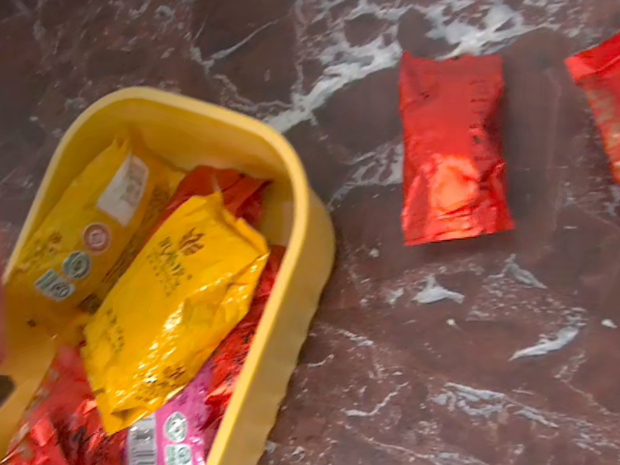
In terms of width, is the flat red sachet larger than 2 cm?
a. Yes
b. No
a

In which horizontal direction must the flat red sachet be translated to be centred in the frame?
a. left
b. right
a

